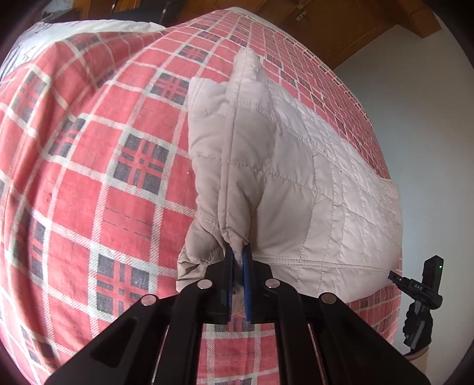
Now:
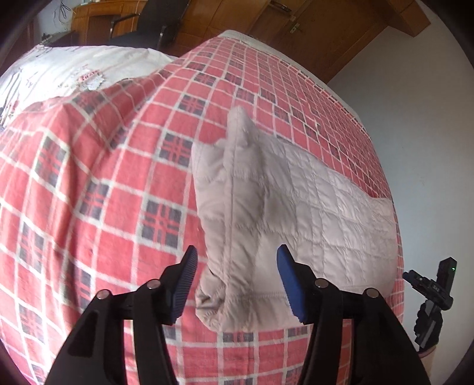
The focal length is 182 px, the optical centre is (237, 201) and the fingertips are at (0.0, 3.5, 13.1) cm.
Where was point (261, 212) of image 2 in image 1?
[271, 152]
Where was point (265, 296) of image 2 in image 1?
[272, 261]
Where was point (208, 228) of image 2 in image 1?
[201, 167]
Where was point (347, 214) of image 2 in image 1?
[362, 183]
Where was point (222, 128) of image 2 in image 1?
[225, 76]
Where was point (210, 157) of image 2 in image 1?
[211, 91]
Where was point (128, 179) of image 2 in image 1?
[109, 112]
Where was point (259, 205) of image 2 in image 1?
[268, 142]
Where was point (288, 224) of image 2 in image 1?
[305, 173]
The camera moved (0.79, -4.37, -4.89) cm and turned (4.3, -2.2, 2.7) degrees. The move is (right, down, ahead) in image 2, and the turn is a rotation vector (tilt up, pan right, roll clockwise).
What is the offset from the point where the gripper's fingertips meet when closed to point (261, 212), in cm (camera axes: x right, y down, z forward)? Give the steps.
In image 1: (271, 152)
Lens distortion: small
With the camera's turn undone = (271, 152) rotated by (-4.3, 2.2, -2.7) degrees = (276, 164)
Disparity in y = 164 - 212 = -48 px
Pixels from centre = 164 - 201 = -37 px
Depth = (focal length * move down - pixels from centre * move ahead) / disparity = (182 * (-4.37) - (-37) * (-4.89)) / (-48) = (-795.34 - 180.93) / (-48) = -976.27 / (-48) = 20.3 cm
Right of the camera = (x - centre x) * depth / focal length = (261 - 237) * 20.3 / 182 = 2.7 cm
Down from the camera = (y - centre y) * depth / focal length = (212 - 201) * 20.3 / 182 = 1.2 cm
Offset = (right, down, depth) - fingertips = (2.7, 1.2, 20.3) - (0.0, 3.5, 13.1) = (2.7, -2.3, 7.2) cm
If I closed now, would that point be between the fingertips? no
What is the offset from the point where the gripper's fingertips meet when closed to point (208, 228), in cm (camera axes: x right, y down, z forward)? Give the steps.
In image 1: (201, 167)
Lens distortion: small
With the camera's turn undone = (201, 167) rotated by (-4.3, 2.2, -2.7) degrees = (207, 183)
Disparity in y = 183 - 228 = -45 px
Pixels from centre = 183 - 201 = -18 px
Depth = (focal length * move down - pixels from centre * move ahead) / disparity = (182 * (-4.37) - (-18) * (-4.89)) / (-45) = (-795.34 - 88.02) / (-45) = -883.36 / (-45) = 19.6 cm
Right of the camera = (x - centre x) * depth / focal length = (208 - 237) * 19.6 / 182 = -3.1 cm
Down from the camera = (y - centre y) * depth / focal length = (228 - 201) * 19.6 / 182 = 2.9 cm
Offset = (right, down, depth) - fingertips = (-3.1, 2.9, 19.6) - (0.0, 3.5, 13.1) = (-3.1, -0.6, 6.5) cm
If I closed now, would that point be between the fingertips? no
